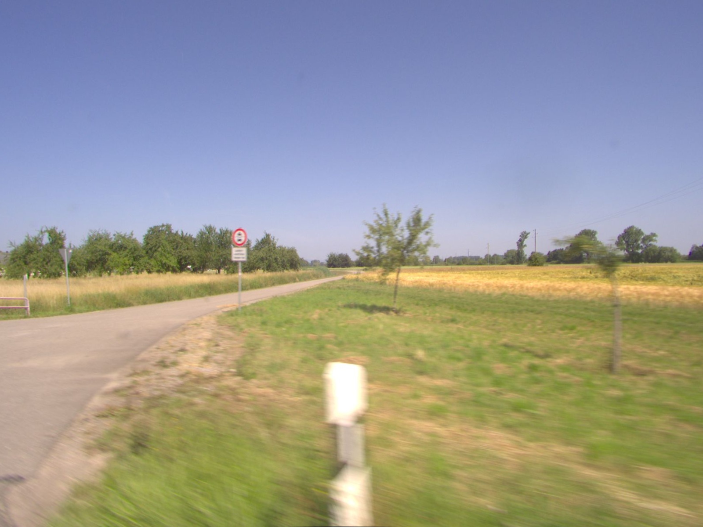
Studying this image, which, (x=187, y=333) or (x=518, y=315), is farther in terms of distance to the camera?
(x=518, y=315)

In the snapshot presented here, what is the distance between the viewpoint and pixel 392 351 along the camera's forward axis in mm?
9408

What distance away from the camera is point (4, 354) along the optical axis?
26.5 ft

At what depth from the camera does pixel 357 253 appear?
17.9 metres

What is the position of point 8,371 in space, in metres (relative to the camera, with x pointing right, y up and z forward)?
(-5.41, -1.64, 6.62)

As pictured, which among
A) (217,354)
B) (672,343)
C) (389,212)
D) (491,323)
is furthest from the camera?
(389,212)

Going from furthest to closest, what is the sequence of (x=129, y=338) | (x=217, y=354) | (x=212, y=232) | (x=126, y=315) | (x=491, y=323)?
(x=212, y=232) → (x=491, y=323) → (x=126, y=315) → (x=129, y=338) → (x=217, y=354)

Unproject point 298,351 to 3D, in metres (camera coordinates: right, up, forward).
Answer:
(-1.06, -1.69, 8.55)

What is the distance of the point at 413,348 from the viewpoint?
10.5 m

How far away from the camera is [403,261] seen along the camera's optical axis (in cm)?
1818

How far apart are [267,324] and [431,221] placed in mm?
8415

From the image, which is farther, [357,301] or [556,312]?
[357,301]

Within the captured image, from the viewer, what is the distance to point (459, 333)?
1382 cm

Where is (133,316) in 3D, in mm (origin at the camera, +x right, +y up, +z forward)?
(-7938, -1856, 15453)

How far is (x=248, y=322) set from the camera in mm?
12424

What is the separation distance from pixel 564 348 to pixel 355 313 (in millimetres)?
7829

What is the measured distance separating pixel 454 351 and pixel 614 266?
371 centimetres

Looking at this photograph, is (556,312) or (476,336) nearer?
(476,336)

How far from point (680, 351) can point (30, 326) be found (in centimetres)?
1877

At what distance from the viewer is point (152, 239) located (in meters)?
72.1

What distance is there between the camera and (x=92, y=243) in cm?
7126

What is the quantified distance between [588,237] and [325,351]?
6206 millimetres

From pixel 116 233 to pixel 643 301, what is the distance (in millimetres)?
73132
